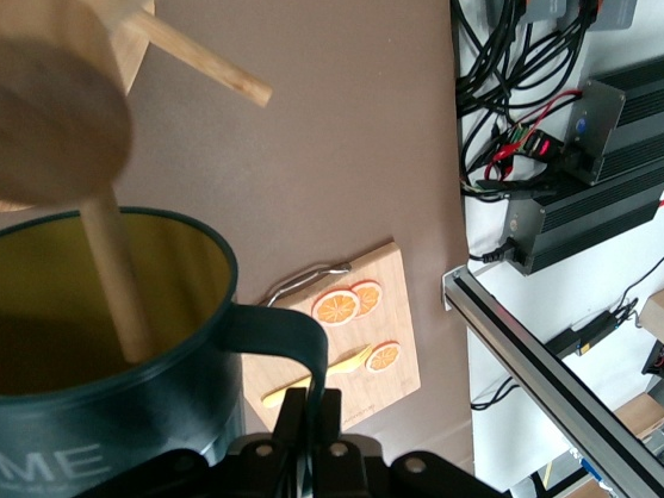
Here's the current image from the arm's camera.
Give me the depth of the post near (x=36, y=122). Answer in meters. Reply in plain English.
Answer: The post near (x=36, y=122) sits 0.061 meters from the camera.
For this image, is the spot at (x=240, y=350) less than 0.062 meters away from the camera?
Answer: No
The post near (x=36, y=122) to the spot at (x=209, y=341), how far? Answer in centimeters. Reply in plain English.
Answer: Measured in 3D, the distance from the post near (x=36, y=122) to the spot at (x=209, y=341) is 6.7 centimeters.
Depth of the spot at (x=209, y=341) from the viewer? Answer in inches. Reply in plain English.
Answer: The spot at (x=209, y=341) sits 4.5 inches from the camera.
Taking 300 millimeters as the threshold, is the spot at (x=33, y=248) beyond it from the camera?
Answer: No
